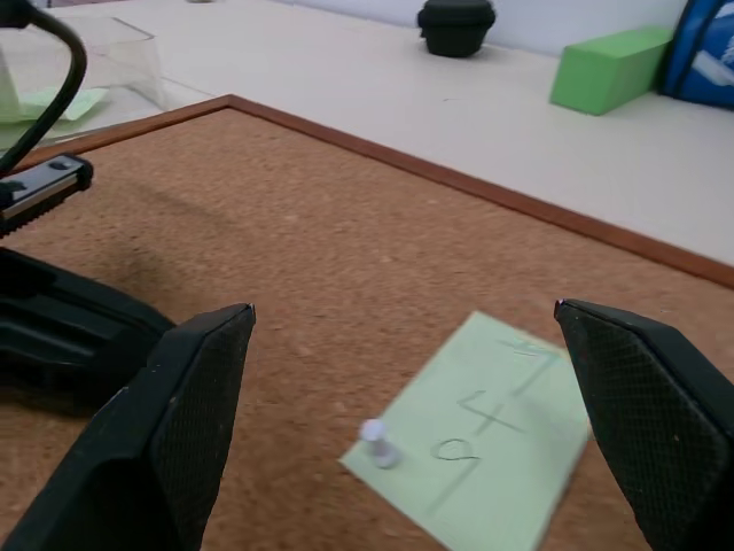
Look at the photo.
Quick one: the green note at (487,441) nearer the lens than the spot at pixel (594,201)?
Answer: yes
